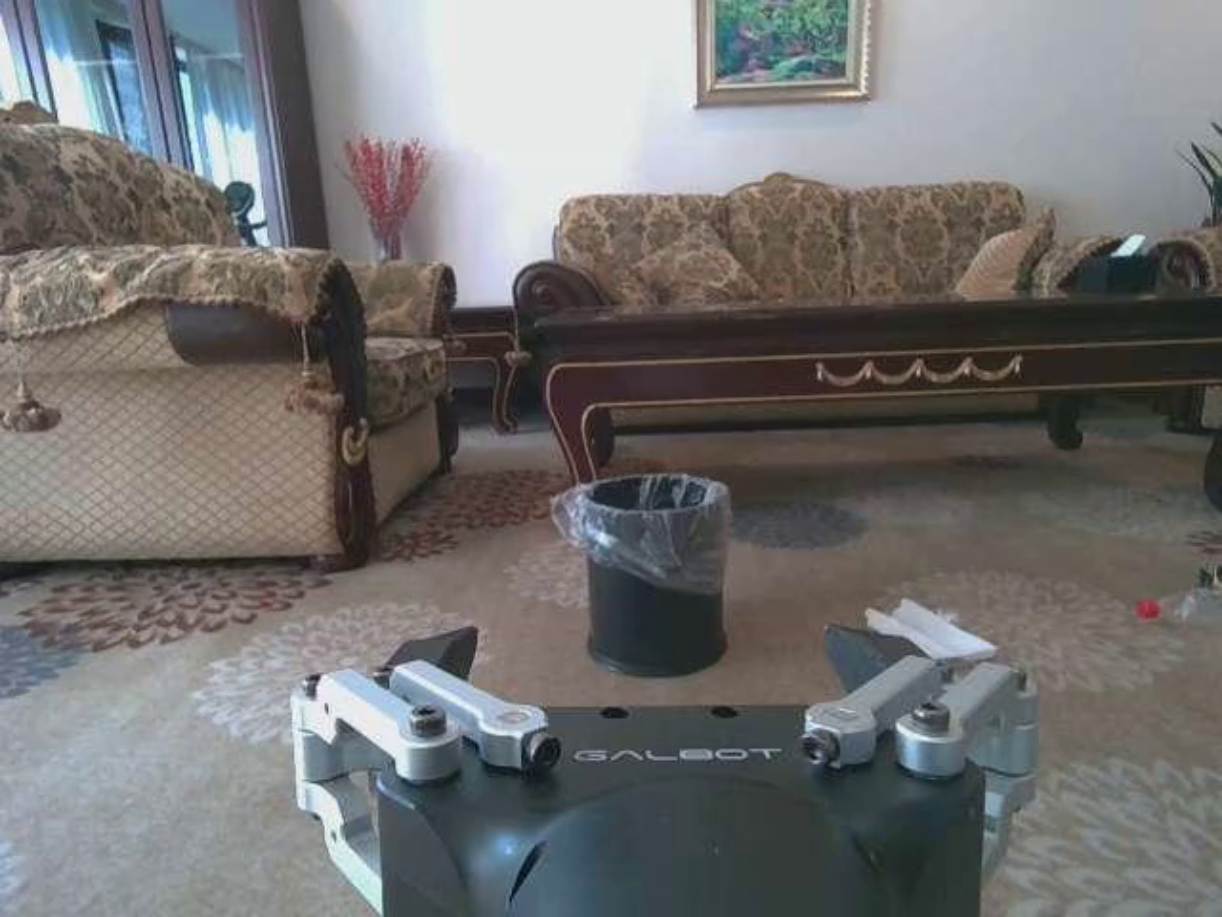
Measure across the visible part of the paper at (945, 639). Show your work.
Actual size ≈ 18.1 cm
Edge pixels: (888, 612), (986, 658)
Size in the image = √((986 - 888)² + (658 - 612)²) = 108 px
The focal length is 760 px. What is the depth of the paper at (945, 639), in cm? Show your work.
Depth = focal length × actual size / size in the image = 760 × 18.1 / 108 = 127.4 cm
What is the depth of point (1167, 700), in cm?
101.6
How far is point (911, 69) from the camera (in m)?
3.429
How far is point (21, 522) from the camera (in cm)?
156.6
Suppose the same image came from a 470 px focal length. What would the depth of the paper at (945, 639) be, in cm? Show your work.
Depth = focal length × actual size / size in the image = 470 × 18.1 / 108 = 78.8 cm
